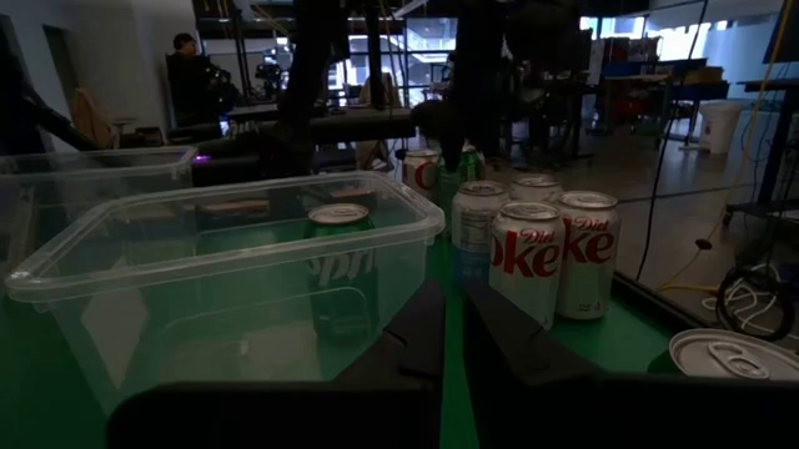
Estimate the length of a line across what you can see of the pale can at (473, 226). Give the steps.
Real size ≈ 12.1 cm
Edges: (458, 286), (486, 181)
Size in the image = √((486 − 458)² + (286 − 181)²) = 109 px
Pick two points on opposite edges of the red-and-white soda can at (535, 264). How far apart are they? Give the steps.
Real size ≈ 6.1 cm
Edges: (491, 259), (560, 267)
Size in the image = √((560 − 491)² + (267 − 259)²) = 69 px
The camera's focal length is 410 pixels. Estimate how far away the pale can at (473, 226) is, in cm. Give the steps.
Distance from the camera = focal length × real size ÷ size in the image = 410 × 12.1 ÷ 109 = 45.5 cm
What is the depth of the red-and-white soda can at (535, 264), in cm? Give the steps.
Distance from the camera = focal length × real size ÷ size in the image = 410 × 6.1 ÷ 69 = 36.2 cm
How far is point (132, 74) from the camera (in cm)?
397.0
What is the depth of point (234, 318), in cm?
25.9
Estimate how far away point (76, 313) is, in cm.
22.7
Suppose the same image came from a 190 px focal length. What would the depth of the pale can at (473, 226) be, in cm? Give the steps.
Distance from the camera = focal length × real size ÷ size in the image = 190 × 12.1 ÷ 109 = 21.1 cm
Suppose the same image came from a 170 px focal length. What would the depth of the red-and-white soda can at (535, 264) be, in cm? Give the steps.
Distance from the camera = focal length × real size ÷ size in the image = 170 × 6.1 ÷ 69 = 15.0 cm
